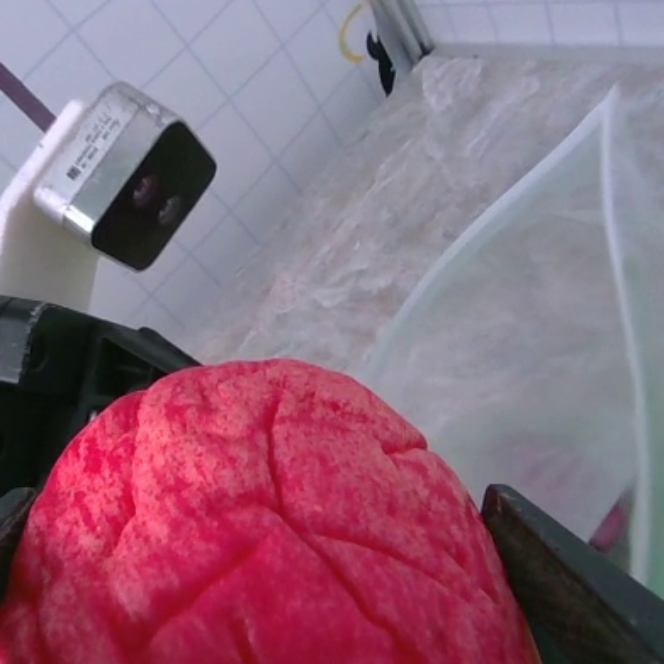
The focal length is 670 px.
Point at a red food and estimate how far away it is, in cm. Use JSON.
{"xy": [247, 527], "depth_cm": 7.4}
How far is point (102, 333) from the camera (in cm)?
16.7
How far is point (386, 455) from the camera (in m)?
0.08
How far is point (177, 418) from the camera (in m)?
0.09
